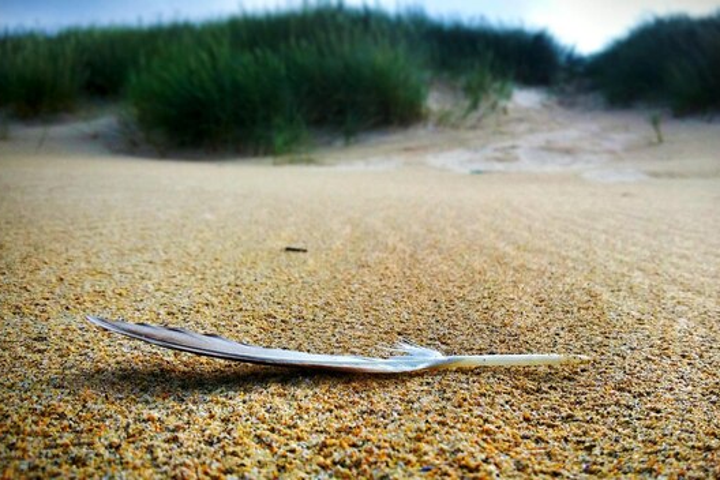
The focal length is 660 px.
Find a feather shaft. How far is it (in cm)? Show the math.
Pixel: (317, 362)
Edges: (87, 317), (587, 357)
Apparent size = sqrt((587 - 87)^2 + (357 - 317)^2) = 502 px
Physical size: about 13.0 cm
Depth = focal length * physical size / apparent size = 660 * 13.0 / 502 = 17.1 cm
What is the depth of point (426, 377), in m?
0.173
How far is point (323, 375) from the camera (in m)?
0.172
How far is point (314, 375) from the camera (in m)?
0.171
